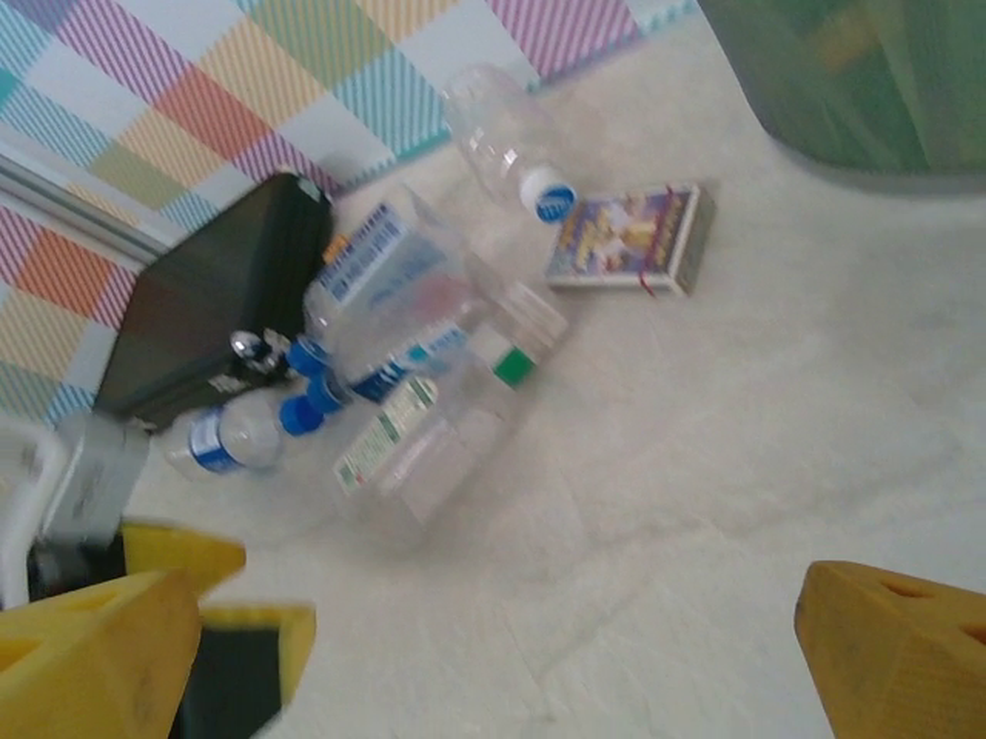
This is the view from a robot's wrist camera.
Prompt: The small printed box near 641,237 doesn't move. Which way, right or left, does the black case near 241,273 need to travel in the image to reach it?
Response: right

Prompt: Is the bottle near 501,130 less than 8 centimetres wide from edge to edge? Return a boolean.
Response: true

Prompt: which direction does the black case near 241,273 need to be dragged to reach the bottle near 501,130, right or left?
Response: right

